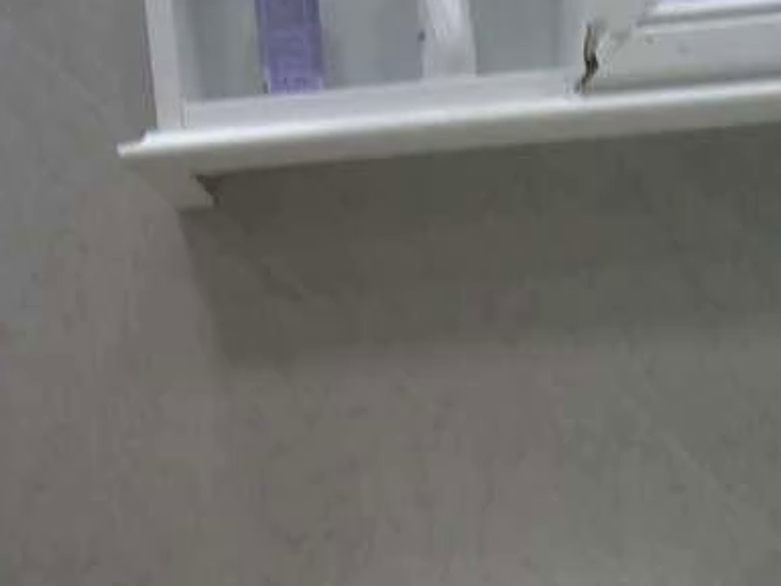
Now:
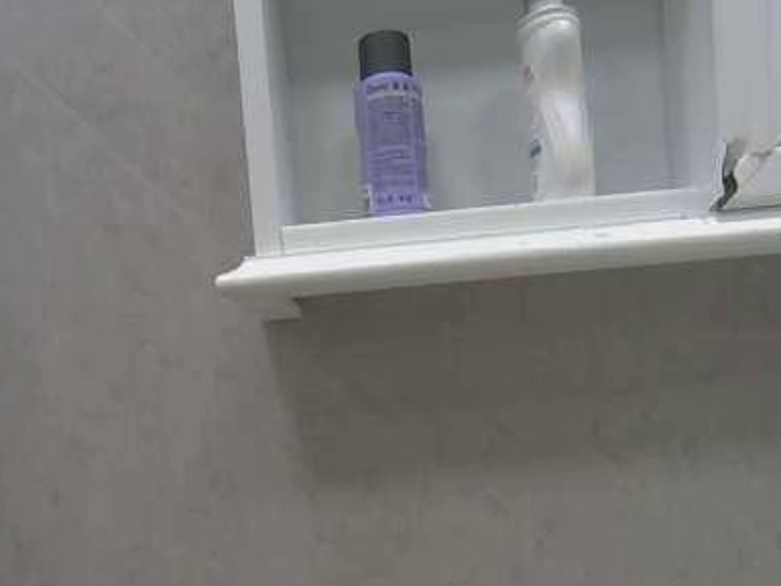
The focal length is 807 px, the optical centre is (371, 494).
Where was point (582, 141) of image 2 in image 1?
[463, 26]
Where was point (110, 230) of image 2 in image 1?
[28, 122]
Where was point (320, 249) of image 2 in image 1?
[218, 125]
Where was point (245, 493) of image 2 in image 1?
[161, 375]
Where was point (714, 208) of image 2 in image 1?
[579, 87]
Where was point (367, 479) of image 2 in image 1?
[275, 361]
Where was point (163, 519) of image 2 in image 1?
[84, 402]
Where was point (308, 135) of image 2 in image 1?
[216, 30]
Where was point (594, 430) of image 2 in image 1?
[487, 313]
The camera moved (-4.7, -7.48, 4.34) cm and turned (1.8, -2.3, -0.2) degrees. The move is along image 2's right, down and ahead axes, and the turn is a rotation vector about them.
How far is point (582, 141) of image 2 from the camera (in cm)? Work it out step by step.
In image 1: (463, 26)
Lens distortion: small
Without the rotation = (463, 26) rotated by (-1.8, 2.3, 0.2) degrees = (496, 57)
Disparity in x = 496 - 582 = -86 px
Pixels from centre = 496 - 371 = 125 px
Depth = (focal length · move right - pixels from centre · move ahead) / disparity = (807 · (-4.7) - 125 · 4.34) / (-86) = (-3792.9 - 542.5) / (-86) = -4335.4 / (-86) = 50.4 cm
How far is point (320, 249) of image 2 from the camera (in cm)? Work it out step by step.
In image 1: (218, 125)
Lens distortion: small
Without the rotation = (218, 125) rotated by (-1.8, 2.3, 0.2) degrees = (254, 157)
Disparity in y = 157 - 249 = -92 px
Pixels from centre = 157 - 494 = -337 px
Depth = (focal length · move down - pixels from centre · move ahead) / disparity = (807 · (-7.48) - (-337) · 4.34) / (-92) = (-6036.36 - (-1462.58)) / (-92) = -4573.78 / (-92) = 49.7 cm
